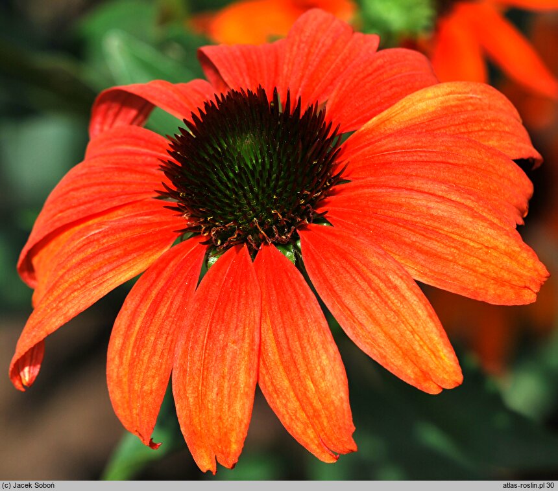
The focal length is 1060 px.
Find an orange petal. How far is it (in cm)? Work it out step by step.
Location: (219, 362)
Edges: (204, 471), (233, 247)
Apparent span = sqrt((233 - 204)^2 + (471 - 247)^2) = 226 px
Physical span: about 3.3 cm
Distance = focal length * physical span / apparent span = 1060 * 3.3 / 226 = 15.5 cm
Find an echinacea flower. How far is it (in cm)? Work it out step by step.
Location: (286, 204)
Edges: (17, 344), (527, 138)
Apparent span = sqrt((527 - 17)^2 + (344 - 138)^2) = 550 px
Physical span: about 8.6 cm
Distance = focal length * physical span / apparent span = 1060 * 8.6 / 550 = 16.6 cm
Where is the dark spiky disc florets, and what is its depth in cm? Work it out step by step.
Location: (252, 169)
Edges: (169, 197), (339, 137)
Apparent span = sqrt((339 - 169)^2 + (197 - 137)^2) = 180 px
Physical span: about 3.0 cm
Distance = focal length * physical span / apparent span = 1060 * 3.0 / 180 = 17.7 cm
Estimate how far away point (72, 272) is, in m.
0.170
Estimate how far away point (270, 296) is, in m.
0.159
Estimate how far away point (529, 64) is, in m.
0.232
